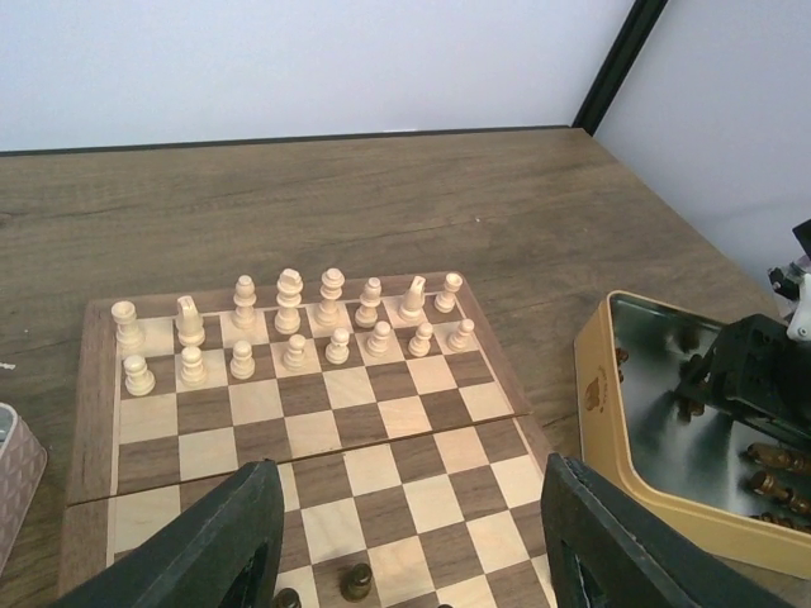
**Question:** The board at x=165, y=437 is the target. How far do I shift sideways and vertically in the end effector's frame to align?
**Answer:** left: 14.3 centimetres, down: 11.7 centimetres

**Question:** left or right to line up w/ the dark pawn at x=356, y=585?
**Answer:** left

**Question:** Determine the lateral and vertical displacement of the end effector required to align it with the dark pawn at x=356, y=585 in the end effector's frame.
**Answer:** left: 2.7 centimetres, down: 15.4 centimetres

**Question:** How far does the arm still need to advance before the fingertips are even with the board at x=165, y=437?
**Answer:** 15.6 centimetres

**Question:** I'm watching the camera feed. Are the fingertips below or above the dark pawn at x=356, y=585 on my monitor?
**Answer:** above

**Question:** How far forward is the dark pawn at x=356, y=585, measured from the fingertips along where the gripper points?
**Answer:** 9.0 centimetres

